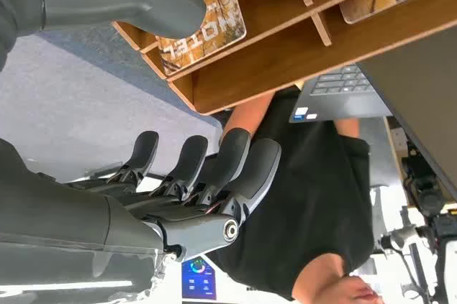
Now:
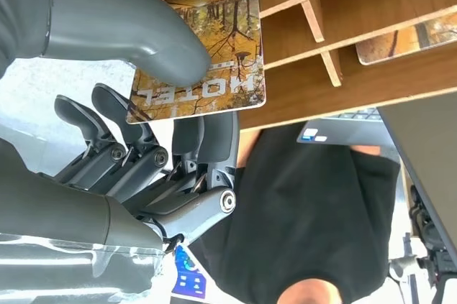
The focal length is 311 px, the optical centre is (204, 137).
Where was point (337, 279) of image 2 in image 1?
[340, 250]
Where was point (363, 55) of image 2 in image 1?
[348, 15]
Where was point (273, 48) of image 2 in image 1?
[269, 18]
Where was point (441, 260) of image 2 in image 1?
[439, 225]
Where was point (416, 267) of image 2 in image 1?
[416, 236]
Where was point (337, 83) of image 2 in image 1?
[328, 43]
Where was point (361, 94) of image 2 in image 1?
[350, 49]
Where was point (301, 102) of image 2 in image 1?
[297, 65]
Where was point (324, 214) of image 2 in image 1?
[324, 190]
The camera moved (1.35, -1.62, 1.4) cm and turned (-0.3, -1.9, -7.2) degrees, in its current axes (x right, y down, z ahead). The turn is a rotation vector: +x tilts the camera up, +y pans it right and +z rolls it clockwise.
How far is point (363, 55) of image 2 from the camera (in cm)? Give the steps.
Match in image 1: (348, 15)
Lens distortion: small
With the camera's turn undone = (348, 15) rotated by (0.3, 1.9, 7.2) degrees = (376, 31)
Parallax in y = 31 − 55 = -24 px
Pixels from centre = 31 − 137 = -106 px
Depth = (focal length × move down − pixels from centre × move ahead) ÷ parallax = (311 × (-1.62) − (-106) × 1.4) ÷ (-24) = (-503.82 − (-148.4)) ÷ (-24) = -355.42 ÷ (-24) = 14.8 cm
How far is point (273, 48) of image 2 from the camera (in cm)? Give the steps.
Match in image 1: (269, 18)
Lens distortion: small
With the camera's turn undone = (269, 18) rotated by (0.3, 1.9, 7.2) degrees = (295, 25)
Parallax in y = 25 − 48 = -23 px
Pixels from centre = 25 − 137 = -112 px
Depth = (focal length × move down − pixels from centre × move ahead) ÷ parallax = (311 × (-1.62) − (-112) × 1.4) ÷ (-23) = (-503.82 − (-156.8)) ÷ (-23) = -347.02 ÷ (-23) = 15.1 cm
